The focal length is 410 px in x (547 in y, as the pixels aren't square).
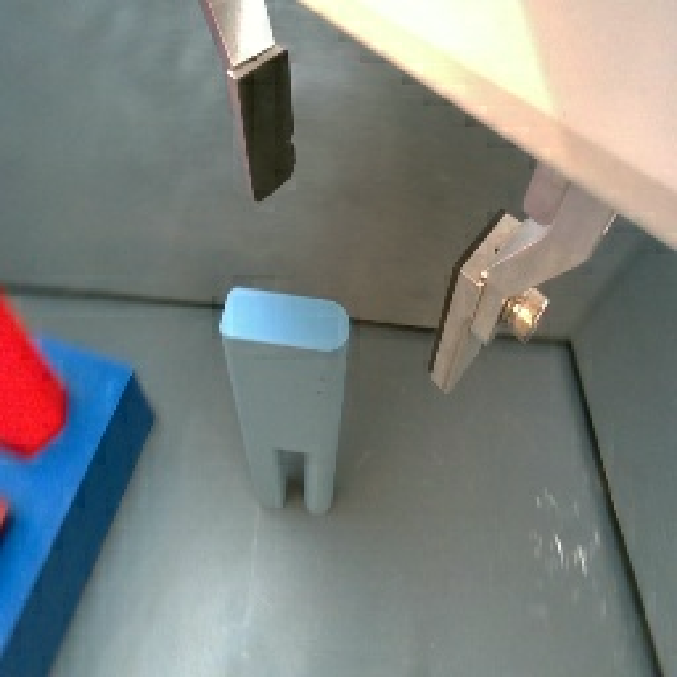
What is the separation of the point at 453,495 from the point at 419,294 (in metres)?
0.125

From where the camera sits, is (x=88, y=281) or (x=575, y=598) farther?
(x=88, y=281)

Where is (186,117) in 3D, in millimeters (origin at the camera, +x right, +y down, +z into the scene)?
(-115, -132, 327)

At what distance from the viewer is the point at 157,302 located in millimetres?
359

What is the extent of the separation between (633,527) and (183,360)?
1.110 ft

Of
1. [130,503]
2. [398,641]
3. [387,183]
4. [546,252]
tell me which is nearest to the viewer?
[546,252]

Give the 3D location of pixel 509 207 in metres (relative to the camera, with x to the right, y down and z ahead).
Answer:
(0.145, -0.080, 0.333)

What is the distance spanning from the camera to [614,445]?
0.299 m

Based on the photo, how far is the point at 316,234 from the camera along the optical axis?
13.42 inches

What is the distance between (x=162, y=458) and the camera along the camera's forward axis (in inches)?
11.71

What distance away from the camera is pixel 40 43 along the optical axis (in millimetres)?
319

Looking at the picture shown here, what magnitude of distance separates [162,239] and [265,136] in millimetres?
224

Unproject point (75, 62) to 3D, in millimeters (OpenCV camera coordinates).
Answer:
(-201, -163, 322)

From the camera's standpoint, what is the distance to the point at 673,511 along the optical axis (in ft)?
0.867

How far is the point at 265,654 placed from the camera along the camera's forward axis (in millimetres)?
246

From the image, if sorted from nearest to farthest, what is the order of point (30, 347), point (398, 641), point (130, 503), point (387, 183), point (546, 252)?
point (546, 252)
point (30, 347)
point (398, 641)
point (130, 503)
point (387, 183)

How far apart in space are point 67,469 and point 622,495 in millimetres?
362

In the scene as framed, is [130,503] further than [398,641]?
Yes

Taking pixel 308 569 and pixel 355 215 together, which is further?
pixel 355 215

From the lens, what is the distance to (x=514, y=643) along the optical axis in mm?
254

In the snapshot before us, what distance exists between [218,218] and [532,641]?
320 millimetres

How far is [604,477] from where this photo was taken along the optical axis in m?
0.306

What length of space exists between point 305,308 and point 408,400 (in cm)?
17.8
